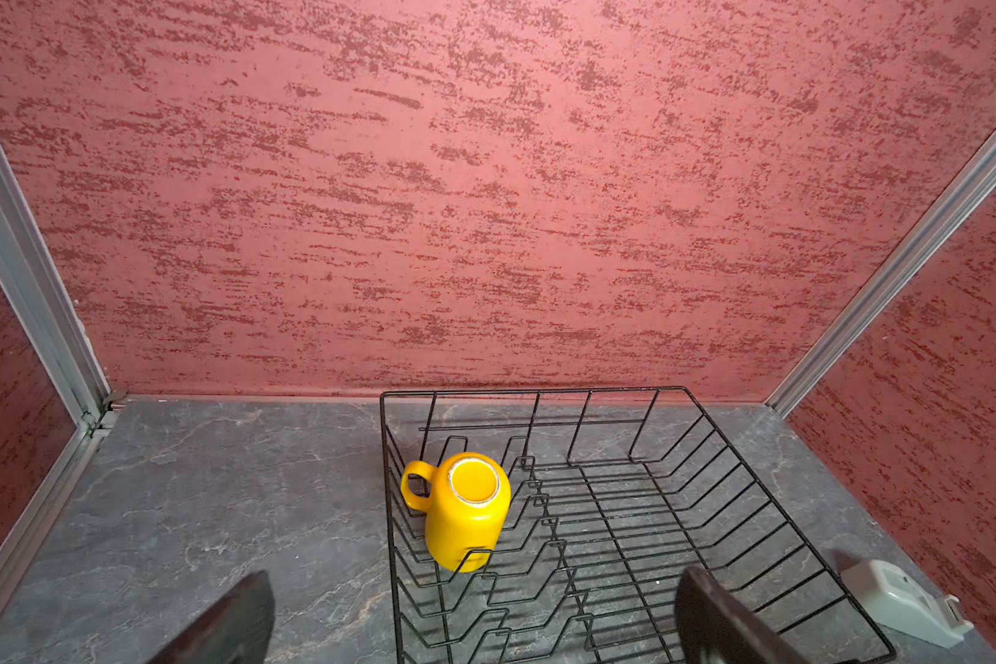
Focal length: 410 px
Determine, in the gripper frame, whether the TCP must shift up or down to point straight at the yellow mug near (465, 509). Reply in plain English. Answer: In the end effector's frame, the vertical direction toward the yellow mug near (465, 509) is down.
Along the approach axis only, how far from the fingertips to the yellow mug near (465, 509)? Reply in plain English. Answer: The approach depth from the fingertips to the yellow mug near (465, 509) is about 22.0 centimeters.
